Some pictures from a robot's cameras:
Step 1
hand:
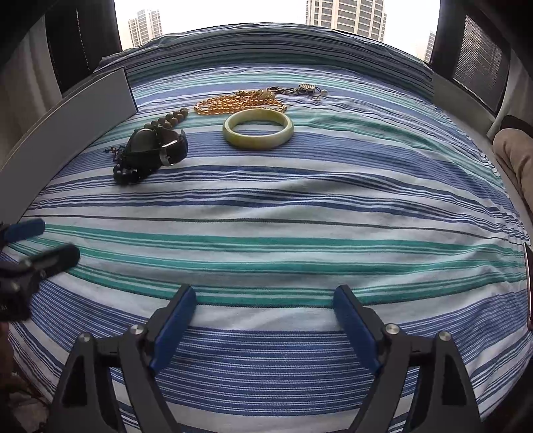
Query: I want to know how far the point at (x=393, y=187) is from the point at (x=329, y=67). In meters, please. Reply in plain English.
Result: Close to 0.467 meters.
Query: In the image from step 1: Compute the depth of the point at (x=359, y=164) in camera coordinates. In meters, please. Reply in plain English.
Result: It's about 0.175 meters away.
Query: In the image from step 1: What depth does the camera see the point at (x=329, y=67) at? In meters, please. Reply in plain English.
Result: Looks like 0.400 meters.
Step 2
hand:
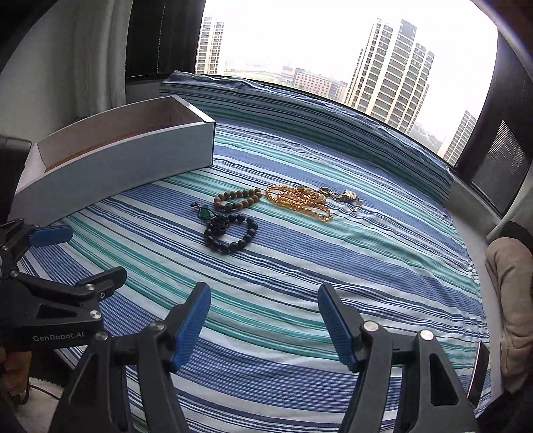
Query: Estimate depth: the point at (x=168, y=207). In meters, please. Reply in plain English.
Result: The depth is 0.303 meters.
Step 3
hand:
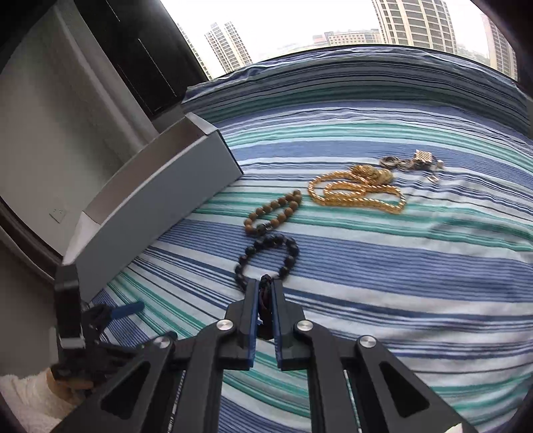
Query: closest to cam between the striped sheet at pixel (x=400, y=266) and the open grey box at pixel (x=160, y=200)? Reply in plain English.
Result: The striped sheet sits closer.
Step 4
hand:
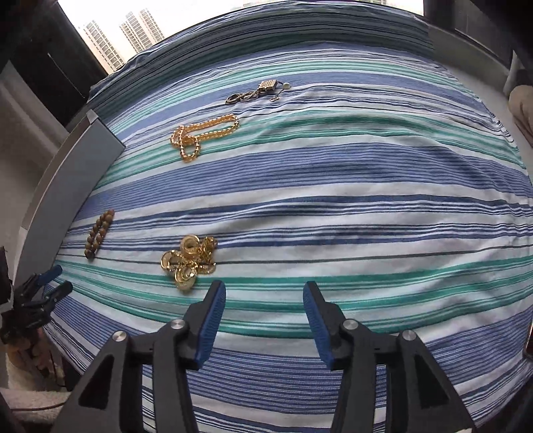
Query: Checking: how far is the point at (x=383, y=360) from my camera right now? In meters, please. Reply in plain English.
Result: About 0.060 meters.
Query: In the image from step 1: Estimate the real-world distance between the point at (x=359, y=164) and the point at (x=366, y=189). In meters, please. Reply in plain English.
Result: Around 0.033 meters, point to point.
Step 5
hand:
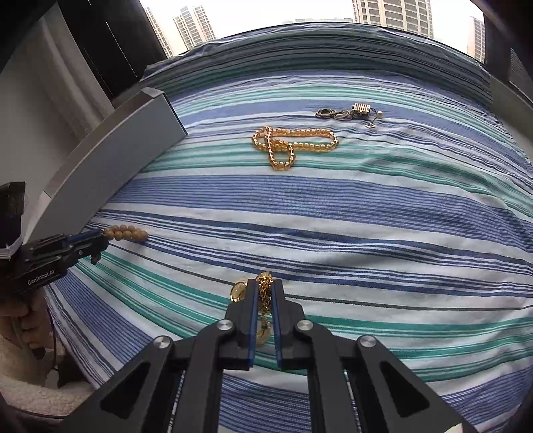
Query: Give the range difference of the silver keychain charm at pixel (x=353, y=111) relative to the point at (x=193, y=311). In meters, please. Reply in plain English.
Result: Close to 0.083 meters.
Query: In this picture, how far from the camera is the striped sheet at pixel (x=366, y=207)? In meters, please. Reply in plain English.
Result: Roughly 0.170 meters from the viewpoint.
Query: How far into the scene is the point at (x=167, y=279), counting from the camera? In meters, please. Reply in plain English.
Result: It's about 0.183 meters away.
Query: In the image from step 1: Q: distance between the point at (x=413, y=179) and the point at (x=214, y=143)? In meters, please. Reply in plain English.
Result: I'd say 0.210 meters.
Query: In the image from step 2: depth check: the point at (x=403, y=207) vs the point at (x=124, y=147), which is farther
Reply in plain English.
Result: The point at (x=403, y=207) is further away.
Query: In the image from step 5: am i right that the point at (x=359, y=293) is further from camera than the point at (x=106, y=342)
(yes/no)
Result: No
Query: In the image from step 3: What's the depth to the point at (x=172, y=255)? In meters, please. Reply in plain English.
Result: About 0.300 meters.
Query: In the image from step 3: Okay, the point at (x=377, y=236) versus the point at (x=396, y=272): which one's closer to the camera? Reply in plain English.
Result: The point at (x=396, y=272), I think.
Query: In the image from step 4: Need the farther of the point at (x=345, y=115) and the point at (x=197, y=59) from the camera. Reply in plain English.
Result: The point at (x=197, y=59) is further.
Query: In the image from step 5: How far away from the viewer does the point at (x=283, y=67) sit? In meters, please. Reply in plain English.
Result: Its depth is about 0.410 meters.
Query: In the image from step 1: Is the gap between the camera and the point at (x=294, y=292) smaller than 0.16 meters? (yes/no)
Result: Yes
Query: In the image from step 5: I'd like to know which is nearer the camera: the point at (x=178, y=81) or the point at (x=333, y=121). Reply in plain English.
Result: the point at (x=333, y=121)
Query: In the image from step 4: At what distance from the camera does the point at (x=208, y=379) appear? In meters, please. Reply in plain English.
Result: Looks like 0.131 meters.
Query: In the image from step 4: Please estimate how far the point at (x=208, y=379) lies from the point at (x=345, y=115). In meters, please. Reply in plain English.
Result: I get 0.307 meters.
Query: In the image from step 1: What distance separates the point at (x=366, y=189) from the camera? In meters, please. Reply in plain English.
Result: Roughly 0.157 meters from the viewpoint.
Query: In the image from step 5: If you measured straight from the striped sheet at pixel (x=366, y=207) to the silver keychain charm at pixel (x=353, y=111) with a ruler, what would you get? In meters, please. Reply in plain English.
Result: It comes to 0.172 meters.
